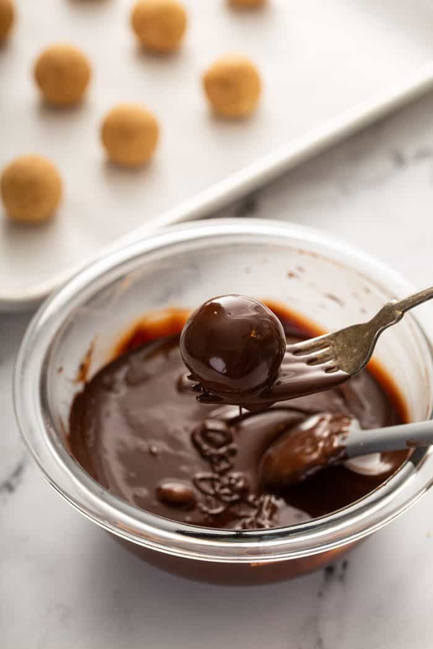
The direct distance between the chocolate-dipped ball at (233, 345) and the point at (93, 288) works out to 10.3 cm.
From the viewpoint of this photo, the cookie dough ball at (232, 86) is 67.4 cm away.
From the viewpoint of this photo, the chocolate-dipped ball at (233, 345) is 43.1 cm away.
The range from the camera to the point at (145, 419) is 49.9 cm.
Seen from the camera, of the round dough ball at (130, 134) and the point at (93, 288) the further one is the round dough ball at (130, 134).
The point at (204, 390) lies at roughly 44.6 cm from the camera.
